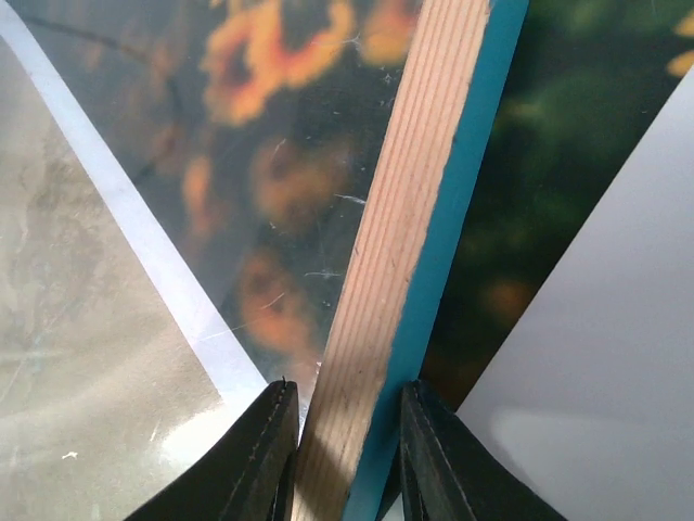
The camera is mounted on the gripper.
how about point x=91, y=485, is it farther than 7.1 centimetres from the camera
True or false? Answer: True
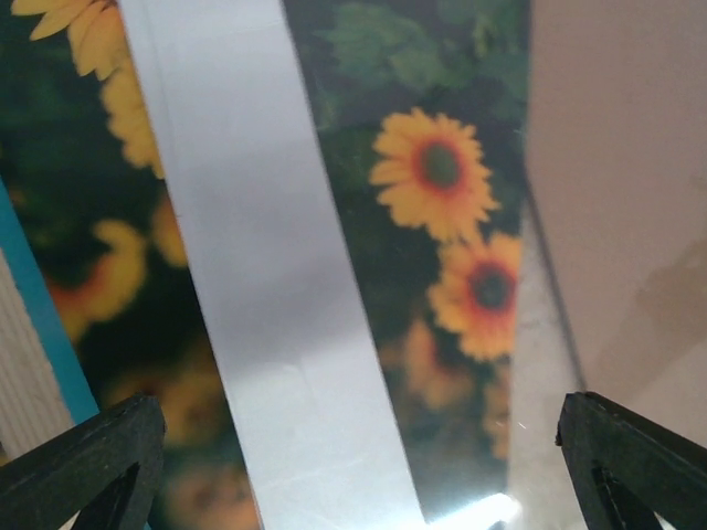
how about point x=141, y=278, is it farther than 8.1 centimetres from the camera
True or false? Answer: True
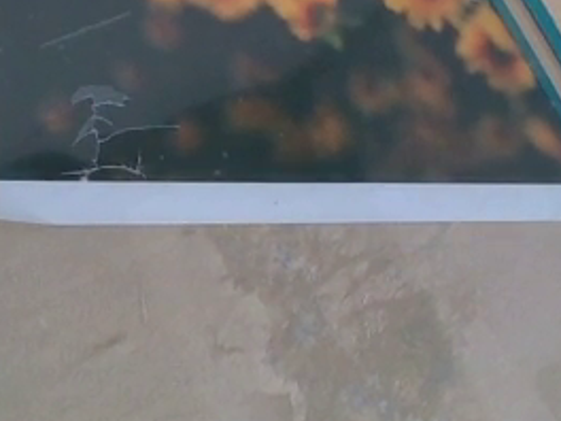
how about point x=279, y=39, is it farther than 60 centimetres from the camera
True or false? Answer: False
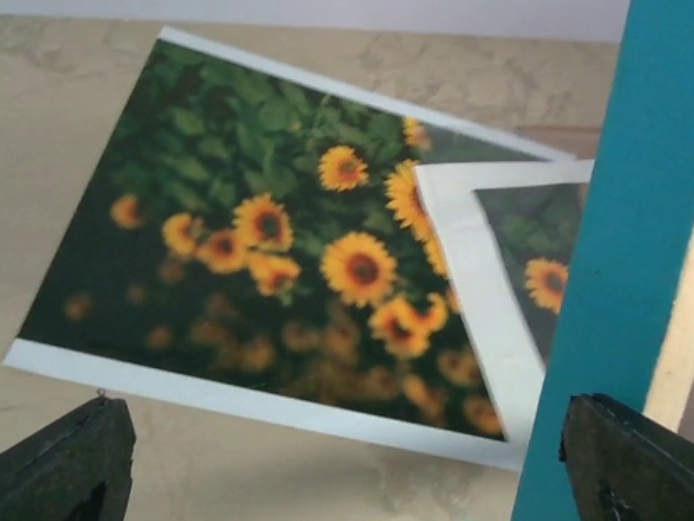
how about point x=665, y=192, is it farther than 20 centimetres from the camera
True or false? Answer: False
